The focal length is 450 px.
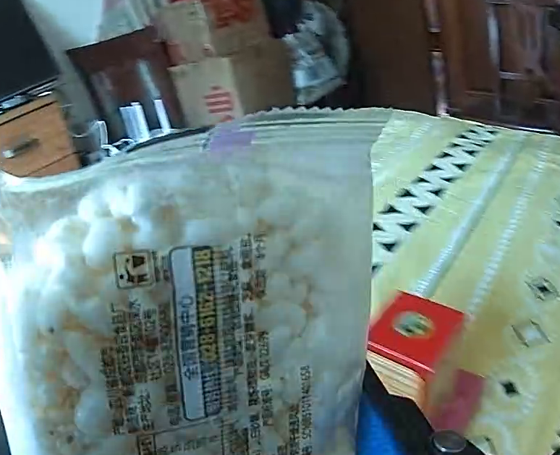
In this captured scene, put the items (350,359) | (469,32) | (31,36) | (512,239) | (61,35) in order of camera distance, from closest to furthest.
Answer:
(350,359) → (512,239) → (31,36) → (61,35) → (469,32)

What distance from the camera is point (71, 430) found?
6.8cm

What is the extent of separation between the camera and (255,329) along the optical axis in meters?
0.082

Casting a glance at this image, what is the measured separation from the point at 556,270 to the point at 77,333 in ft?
2.345

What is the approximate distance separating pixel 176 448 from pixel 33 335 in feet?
0.116

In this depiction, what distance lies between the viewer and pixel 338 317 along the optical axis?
0.296ft

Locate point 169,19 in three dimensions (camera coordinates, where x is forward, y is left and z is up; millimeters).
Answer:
(1726, 447, 902)

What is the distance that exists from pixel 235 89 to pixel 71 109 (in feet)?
2.151

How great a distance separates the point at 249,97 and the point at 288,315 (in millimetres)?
1759

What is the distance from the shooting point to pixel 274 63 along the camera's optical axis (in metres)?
1.873

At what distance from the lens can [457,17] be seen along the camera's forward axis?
5.865 feet

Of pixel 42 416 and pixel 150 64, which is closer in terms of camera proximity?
pixel 42 416

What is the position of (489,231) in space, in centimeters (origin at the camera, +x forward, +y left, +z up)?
(72.1, -37.1, -0.6)

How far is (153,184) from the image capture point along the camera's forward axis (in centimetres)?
7.1

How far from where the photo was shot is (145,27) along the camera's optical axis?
1.767m

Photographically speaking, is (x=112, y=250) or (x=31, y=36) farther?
(x=31, y=36)

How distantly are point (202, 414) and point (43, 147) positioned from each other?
4.523 ft

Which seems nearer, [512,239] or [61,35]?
[512,239]

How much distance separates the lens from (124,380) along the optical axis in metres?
0.072

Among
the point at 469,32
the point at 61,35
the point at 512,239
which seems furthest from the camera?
the point at 469,32

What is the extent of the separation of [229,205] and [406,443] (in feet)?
0.193

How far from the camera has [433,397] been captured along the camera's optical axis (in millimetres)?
356

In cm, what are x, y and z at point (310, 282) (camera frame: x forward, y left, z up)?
(8.6, -0.6, -1.1)
